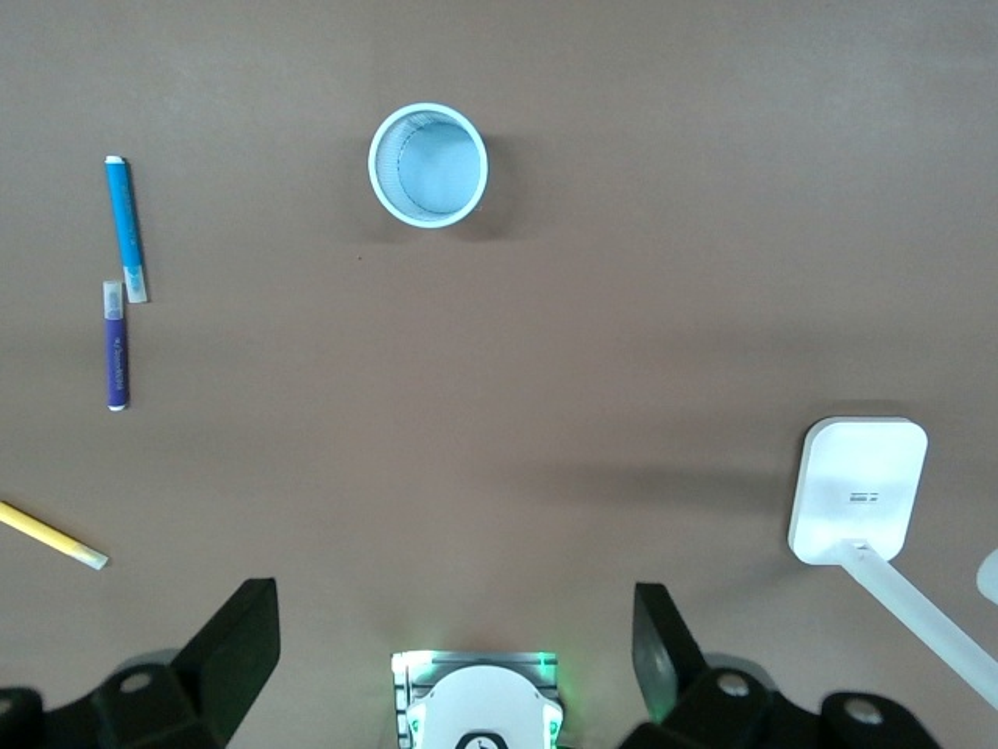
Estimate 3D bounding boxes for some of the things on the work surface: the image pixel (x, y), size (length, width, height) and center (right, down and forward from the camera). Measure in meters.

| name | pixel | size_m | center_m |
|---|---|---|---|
| light blue cup | [428, 164] | [0.091, 0.087, 0.083] | [-0.055, -0.172, 0.506] |

